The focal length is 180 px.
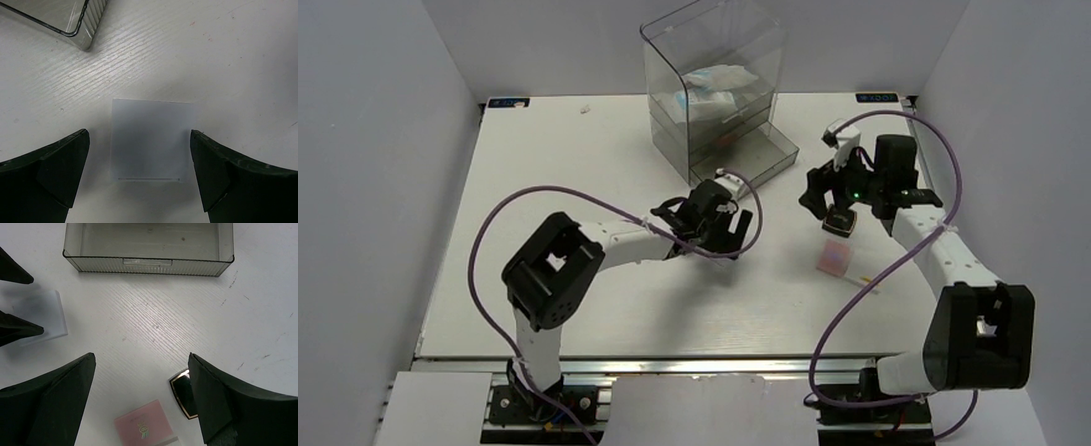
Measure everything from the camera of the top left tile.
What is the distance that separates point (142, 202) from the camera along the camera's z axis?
18.2cm

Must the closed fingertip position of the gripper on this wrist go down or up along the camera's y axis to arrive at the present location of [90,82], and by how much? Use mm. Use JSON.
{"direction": "up", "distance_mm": 44}

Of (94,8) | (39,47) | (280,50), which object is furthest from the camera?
(280,50)

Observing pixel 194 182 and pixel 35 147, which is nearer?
pixel 35 147

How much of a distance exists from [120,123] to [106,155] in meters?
0.034

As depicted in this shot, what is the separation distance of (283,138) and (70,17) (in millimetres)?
238

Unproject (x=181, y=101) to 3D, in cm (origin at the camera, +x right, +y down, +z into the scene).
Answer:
(3.4, -1.1, 17.4)

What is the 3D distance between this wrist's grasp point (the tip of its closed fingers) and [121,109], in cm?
3.2

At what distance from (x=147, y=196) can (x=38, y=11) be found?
193 mm

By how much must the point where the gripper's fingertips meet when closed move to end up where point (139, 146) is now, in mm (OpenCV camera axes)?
(0, 14, 24)

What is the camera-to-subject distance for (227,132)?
0.183m

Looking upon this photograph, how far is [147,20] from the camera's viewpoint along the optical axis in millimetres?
161

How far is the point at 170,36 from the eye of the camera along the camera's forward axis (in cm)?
16.5

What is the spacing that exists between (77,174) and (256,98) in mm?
177

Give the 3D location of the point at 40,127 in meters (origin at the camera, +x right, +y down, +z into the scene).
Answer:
(-0.094, 0.012, 0.163)

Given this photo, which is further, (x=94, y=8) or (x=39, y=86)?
(x=39, y=86)

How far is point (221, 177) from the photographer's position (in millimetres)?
87

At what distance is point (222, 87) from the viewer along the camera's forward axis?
17.6cm

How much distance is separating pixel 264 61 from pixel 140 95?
12.6cm

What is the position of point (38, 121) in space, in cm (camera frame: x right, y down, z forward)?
(-9.6, 0.7, 16.2)

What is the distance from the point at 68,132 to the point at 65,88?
0.039 meters

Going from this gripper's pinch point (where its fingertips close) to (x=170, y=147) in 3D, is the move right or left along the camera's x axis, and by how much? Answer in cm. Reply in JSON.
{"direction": "right", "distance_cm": 3.0}

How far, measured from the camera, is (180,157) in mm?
179

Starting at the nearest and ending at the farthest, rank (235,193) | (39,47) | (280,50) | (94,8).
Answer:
(235,193), (94,8), (39,47), (280,50)

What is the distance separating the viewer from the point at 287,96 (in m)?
0.185

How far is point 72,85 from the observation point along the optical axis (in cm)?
16.1
